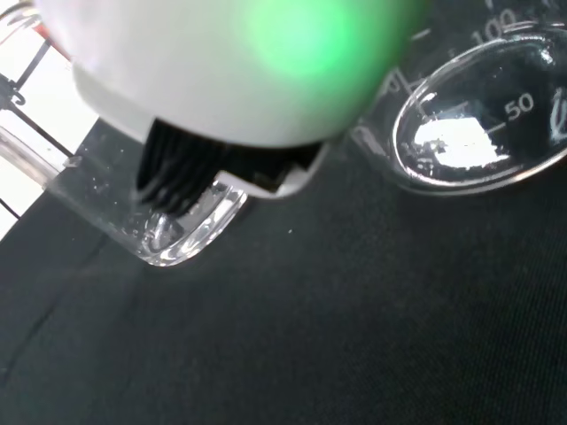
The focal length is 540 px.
more remote of the surface at <291, 227> and the surface at <338, 361> ... The surface at <291, 227>
the surface at <60, 243> distance to camera ... 334mm
the surface at <309, 305> range from camera ... 141mm
